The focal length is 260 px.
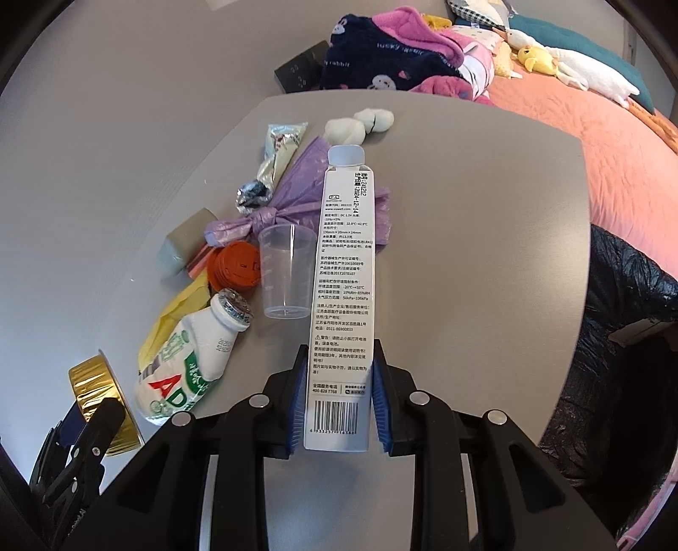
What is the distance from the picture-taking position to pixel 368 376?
0.328 feet

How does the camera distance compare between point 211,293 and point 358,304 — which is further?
point 211,293

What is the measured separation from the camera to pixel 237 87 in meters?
0.316

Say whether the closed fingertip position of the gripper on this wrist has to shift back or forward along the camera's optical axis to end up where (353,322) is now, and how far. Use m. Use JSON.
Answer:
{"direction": "back", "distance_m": 0.022}

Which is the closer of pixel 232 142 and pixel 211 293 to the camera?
pixel 211 293

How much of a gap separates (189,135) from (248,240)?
27.2 centimetres

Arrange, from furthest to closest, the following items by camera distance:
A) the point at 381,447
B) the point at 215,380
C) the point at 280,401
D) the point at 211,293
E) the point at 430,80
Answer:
the point at 430,80, the point at 211,293, the point at 215,380, the point at 381,447, the point at 280,401

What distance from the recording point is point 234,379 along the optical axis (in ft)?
0.589

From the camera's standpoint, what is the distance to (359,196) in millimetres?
127

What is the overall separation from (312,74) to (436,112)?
35.2 cm

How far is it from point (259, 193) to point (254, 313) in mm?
103

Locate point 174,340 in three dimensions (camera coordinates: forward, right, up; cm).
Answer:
(17.3, -13.2, -4.4)

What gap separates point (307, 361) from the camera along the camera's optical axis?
10.5 cm

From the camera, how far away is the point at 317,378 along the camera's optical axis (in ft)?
0.330

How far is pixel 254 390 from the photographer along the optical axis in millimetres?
172

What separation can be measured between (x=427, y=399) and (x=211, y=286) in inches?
6.49

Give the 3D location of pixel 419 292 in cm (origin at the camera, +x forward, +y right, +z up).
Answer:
(16.2, 5.1, -0.4)

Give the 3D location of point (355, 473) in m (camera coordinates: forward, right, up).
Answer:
(0.131, 0.009, -0.118)

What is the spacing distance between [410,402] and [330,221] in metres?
0.088

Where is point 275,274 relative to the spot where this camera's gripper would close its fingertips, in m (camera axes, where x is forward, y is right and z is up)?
(0.037, -0.044, 0.044)

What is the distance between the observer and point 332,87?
0.402m

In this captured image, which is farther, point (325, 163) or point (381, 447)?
point (325, 163)

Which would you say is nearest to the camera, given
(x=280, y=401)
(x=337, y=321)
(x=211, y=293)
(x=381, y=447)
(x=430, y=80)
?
(x=280, y=401)

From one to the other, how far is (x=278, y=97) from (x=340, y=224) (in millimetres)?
391

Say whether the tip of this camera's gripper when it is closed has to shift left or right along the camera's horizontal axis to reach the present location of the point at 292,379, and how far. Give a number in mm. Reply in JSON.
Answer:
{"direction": "left", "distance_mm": 19}

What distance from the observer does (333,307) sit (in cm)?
10.9

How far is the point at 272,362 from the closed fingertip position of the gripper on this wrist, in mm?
70
